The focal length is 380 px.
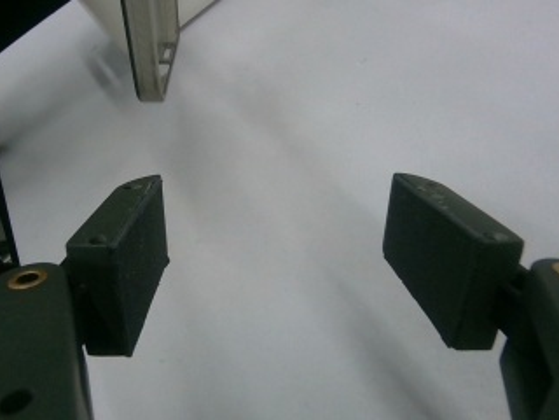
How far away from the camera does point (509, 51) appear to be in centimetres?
20.2

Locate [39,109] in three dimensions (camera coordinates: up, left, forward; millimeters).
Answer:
(96, 229, 342)

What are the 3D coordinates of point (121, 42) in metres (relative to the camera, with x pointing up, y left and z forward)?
(0.139, 0.132, 0.305)

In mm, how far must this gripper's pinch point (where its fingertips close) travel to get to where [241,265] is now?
77

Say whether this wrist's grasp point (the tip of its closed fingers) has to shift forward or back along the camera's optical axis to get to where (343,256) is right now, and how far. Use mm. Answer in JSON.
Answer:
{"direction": "forward", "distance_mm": 59}

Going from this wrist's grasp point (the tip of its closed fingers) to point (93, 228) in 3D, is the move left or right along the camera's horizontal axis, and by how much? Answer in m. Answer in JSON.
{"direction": "left", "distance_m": 0.038}

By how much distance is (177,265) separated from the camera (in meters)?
0.20

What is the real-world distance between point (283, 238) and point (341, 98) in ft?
0.30

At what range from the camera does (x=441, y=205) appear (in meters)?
0.08

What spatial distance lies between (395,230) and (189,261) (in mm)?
124

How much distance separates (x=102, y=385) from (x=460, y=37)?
26.1 cm

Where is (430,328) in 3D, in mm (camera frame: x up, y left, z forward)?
(-44, -56, 146)

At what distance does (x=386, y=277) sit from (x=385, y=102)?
101mm

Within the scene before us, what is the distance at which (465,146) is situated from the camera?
18.2 cm

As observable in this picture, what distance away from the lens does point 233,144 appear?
0.758ft

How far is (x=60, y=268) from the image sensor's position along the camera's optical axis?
7.1 cm

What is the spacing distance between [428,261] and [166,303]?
0.457 ft

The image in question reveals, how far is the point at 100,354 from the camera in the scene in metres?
0.07

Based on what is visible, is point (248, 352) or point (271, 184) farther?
point (271, 184)

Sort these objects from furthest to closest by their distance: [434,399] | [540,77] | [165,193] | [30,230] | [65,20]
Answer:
[65,20] > [30,230] > [165,193] > [540,77] > [434,399]

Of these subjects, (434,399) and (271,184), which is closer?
(434,399)

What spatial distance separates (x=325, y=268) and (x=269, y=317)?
33 millimetres

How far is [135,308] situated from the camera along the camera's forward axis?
7.9 centimetres

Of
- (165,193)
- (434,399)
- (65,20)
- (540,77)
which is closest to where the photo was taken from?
(434,399)

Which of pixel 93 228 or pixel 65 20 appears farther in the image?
pixel 65 20

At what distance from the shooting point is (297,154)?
211mm

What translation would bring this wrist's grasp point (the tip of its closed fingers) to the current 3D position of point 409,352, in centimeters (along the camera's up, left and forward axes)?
(-4.6, -4.8, 3.1)
